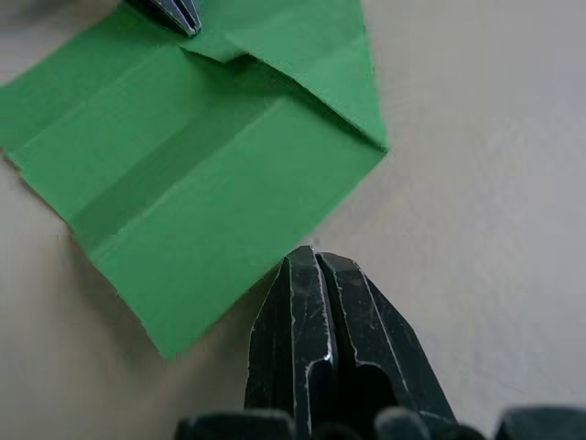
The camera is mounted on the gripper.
[request] how far apart the spot at pixel (144,147) and the spot at pixel (140,61)
Report lengths in cm. Tell me briefly.
[reply] It's about 3.5 centimetres.
[request] What depth would a depth sensor at the camera report for the spot at pixel (144,147) in cm? Tell me briefly.
[reply] 12.3 centimetres.
[request] How far off is the spot at pixel (267,302) from whoever took this picture in cm? Tell me briefly.
[reply] The spot at pixel (267,302) sits about 7.3 centimetres away.
